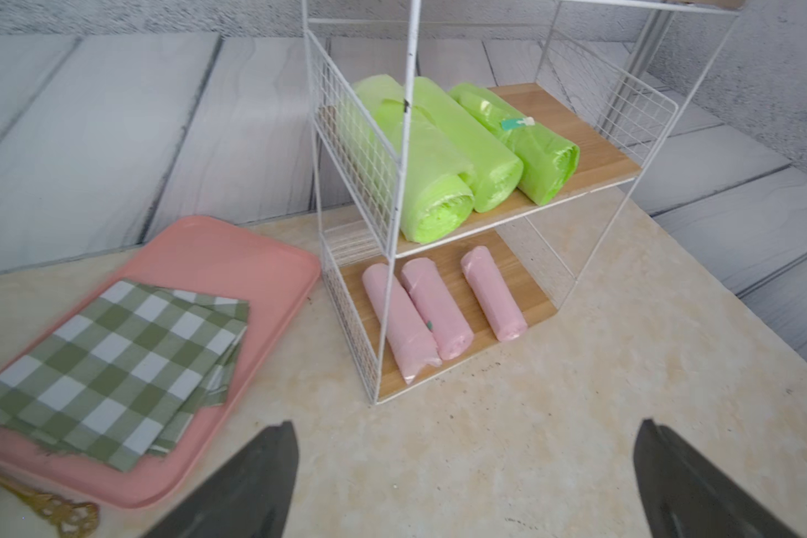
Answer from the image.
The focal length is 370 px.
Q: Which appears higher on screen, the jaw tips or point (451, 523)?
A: The jaw tips
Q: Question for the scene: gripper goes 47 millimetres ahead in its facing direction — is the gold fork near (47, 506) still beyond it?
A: Yep
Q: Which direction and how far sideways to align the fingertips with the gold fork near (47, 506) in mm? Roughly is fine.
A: 340 millimetres to the left
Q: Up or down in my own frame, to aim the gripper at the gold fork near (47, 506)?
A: Down
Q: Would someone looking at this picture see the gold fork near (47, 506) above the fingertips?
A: Nope
